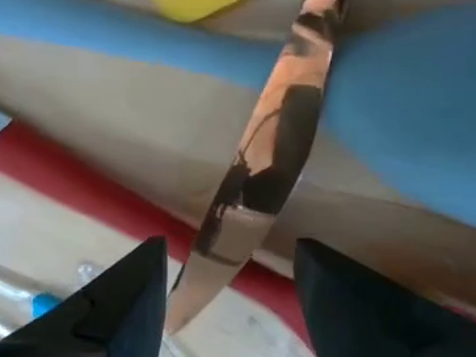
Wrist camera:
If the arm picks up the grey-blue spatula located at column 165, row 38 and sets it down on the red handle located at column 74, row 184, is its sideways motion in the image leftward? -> yes
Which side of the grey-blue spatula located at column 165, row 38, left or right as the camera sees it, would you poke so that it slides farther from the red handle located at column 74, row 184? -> left
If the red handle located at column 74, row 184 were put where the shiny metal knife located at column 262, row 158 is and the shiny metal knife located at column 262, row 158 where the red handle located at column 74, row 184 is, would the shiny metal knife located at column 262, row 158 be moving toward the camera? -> no
